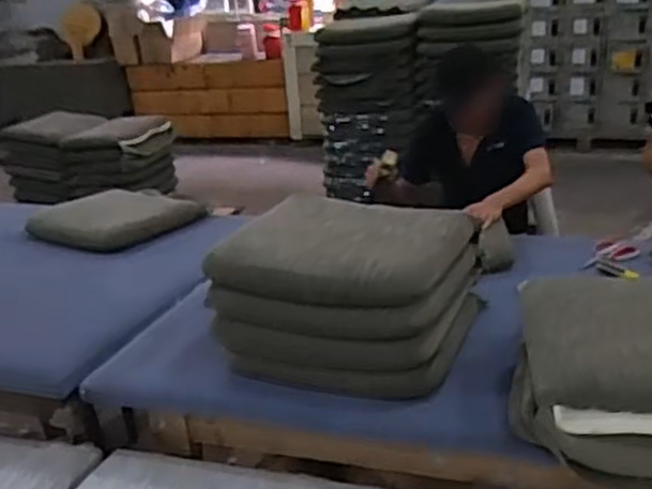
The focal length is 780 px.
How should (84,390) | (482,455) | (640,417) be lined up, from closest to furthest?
(640,417) → (482,455) → (84,390)

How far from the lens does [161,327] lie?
1.595 meters

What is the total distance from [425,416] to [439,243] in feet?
1.061

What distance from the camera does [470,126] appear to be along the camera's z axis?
2388 millimetres

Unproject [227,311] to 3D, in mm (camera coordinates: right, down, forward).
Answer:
(-184, 130, 1468)

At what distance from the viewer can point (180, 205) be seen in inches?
90.30

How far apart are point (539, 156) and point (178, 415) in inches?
52.48

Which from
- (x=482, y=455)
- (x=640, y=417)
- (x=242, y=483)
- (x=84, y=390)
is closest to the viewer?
(x=640, y=417)

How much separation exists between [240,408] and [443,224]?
538 mm

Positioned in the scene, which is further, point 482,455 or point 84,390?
point 84,390

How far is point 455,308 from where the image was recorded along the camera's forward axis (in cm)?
148.1

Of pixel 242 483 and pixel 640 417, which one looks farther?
pixel 242 483

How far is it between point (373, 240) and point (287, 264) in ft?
0.606

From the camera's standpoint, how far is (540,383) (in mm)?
1102

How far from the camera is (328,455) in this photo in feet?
4.725

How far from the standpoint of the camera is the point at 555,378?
1086 millimetres

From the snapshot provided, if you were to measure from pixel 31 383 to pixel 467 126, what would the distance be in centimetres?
144.6

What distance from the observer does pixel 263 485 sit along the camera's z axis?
1412 millimetres

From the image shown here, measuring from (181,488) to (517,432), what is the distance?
2.054 feet

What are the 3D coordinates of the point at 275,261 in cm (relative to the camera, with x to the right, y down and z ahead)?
(-8.8, 3.3, 138.6)

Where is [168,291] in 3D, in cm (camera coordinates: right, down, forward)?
(-45.0, 14.0, 224.8)

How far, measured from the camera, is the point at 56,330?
2.193 meters
